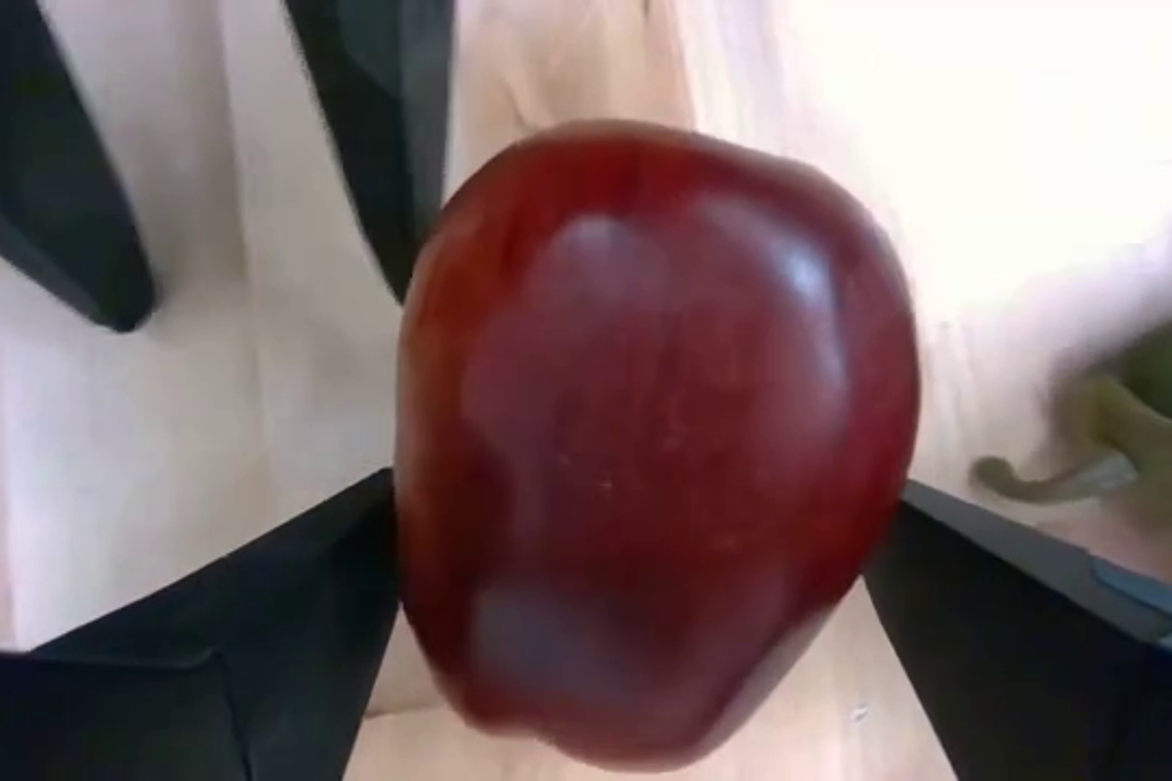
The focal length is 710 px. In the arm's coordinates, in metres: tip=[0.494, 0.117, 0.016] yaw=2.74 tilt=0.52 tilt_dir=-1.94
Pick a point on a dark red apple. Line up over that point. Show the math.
Dark red apple: at (652, 413)
Going straight down, the gripper lands at: (649, 505)
Offset right in the picture ≈ -0.003 m
Offset up in the picture ≈ 0.009 m
Picture right, in the arm's axes = (cos(yaw), sin(yaw)) = (cos(2.74), sin(2.74)) = (-0.920, 0.391)
Picture up, in the arm's axes = (-sin(yaw), cos(yaw)) = (-0.391, -0.920)
Move = offset right × picture right + offset up × picture up = -0.003 × (-0.920, 0.391) + 0.009 × (-0.391, -0.920) = (-0.001, -0.009) m
Target = tip + move = (0.494, 0.117) + (-0.001, -0.009) = (0.493, 0.108) m
Distance to move = √((-0.001)² + (-0.009)²) = 0.009 m
Lined up before the move (within 0.02 m)? 0.009 < 0.02, so yes
